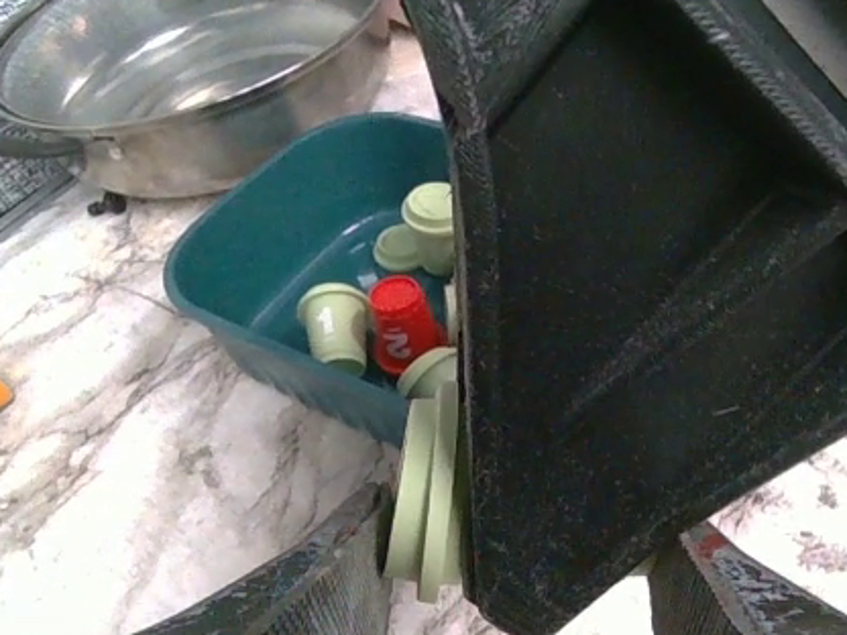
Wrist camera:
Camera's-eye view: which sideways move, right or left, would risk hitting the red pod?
left
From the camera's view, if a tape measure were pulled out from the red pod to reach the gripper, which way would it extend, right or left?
right
